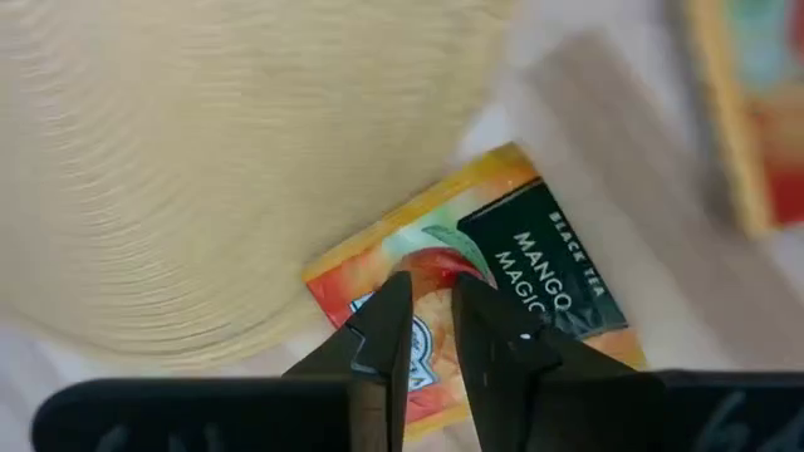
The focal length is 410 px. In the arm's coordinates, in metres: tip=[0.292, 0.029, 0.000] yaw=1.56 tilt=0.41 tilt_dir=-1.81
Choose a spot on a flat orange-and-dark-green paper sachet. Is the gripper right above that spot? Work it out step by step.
Flat orange-and-dark-green paper sachet: pixel (513, 241)
Going straight down, the gripper lands at: (441, 291)
Offset right in the picture: about 0.017 m
Offset up in the picture: about 0.015 m
Picture right, in the arm's axes = (cos(yaw), sin(yaw)) = (cos(1.56), sin(1.56)) = (0.011, 1.000)
Picture up, in the arm's axes = (-sin(yaw), cos(yaw)) = (-1.000, 0.011)
Move = offset right * picture right + offset up * picture up = 0.017 * (0.011, 1.000) + 0.015 * (-1.000, 0.011) = (-0.015, 0.017) m
New position = tip + move = (0.292, 0.029) + (-0.015, 0.017) = (0.277, 0.046) m
Distance to move = sqrt((-0.015)^2 + 0.017^2) = 0.023 m
Lined up (within 0.02 m)? 0.023 >= 0.02, so no
